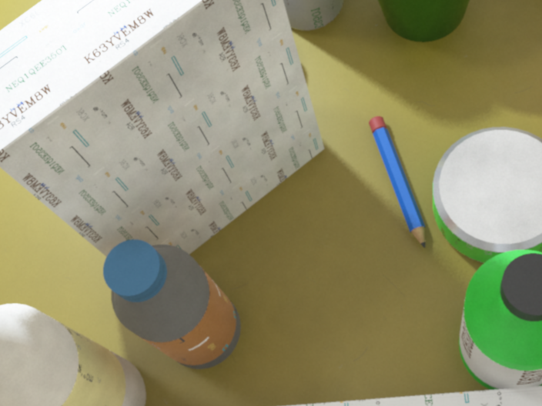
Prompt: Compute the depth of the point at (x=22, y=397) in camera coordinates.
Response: around 411 mm

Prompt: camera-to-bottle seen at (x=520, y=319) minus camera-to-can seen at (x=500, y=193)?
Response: around -118 mm

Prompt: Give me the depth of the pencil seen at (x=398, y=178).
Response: around 565 mm

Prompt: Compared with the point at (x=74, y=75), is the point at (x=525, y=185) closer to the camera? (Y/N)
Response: N

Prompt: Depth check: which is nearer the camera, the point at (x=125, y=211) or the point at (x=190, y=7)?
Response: the point at (x=190, y=7)

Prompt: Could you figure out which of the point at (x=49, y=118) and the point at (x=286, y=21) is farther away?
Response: the point at (x=286, y=21)

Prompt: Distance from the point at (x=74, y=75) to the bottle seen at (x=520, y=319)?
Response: around 239 mm

